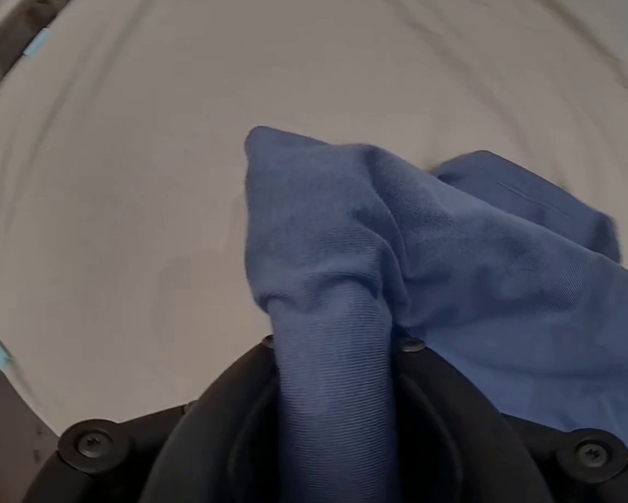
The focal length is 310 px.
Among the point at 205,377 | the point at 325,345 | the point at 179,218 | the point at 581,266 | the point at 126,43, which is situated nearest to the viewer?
the point at 325,345

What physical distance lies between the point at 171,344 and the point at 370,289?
135 mm

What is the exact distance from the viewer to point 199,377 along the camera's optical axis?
6.53 inches

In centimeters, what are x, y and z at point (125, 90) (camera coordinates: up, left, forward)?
(12.5, 16.6, 21.2)

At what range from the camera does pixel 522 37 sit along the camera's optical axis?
0.649ft

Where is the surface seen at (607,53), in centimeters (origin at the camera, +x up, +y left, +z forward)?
(20.3, -32.7, 18.9)

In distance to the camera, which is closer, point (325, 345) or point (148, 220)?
point (325, 345)

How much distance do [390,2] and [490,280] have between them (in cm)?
25.4

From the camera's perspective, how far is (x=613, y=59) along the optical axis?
18.7cm

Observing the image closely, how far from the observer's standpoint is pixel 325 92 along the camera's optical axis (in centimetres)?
19.6

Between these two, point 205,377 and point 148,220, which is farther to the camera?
point 148,220

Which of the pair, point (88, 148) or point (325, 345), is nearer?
point (325, 345)

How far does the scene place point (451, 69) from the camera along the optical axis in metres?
0.19

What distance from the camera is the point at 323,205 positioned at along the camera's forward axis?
9.9cm

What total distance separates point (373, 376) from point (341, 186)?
0.06m

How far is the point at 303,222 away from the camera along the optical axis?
0.10m

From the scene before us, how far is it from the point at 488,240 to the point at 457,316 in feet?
0.14

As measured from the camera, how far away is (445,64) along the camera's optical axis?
0.640 ft

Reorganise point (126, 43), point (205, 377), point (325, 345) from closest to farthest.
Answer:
point (325, 345), point (205, 377), point (126, 43)

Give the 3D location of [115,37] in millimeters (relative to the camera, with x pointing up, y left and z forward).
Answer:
(204, 216, 231)

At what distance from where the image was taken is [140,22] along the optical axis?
0.23 metres

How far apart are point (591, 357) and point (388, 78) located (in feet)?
0.77

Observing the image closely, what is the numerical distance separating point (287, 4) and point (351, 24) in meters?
0.07
